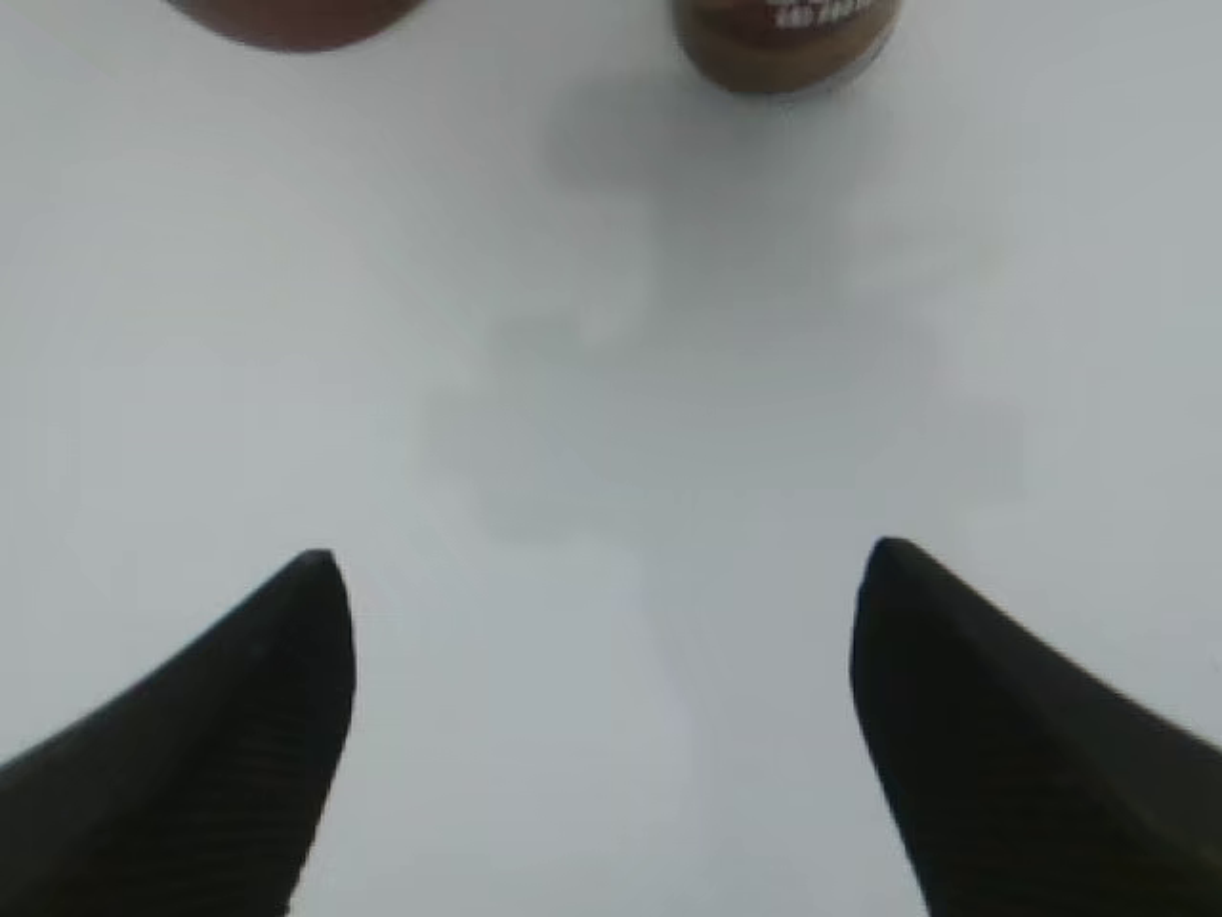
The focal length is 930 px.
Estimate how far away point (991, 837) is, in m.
0.082
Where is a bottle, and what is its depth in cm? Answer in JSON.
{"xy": [753, 46], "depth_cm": 20.6}
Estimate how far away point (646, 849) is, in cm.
23.2
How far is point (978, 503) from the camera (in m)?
0.227
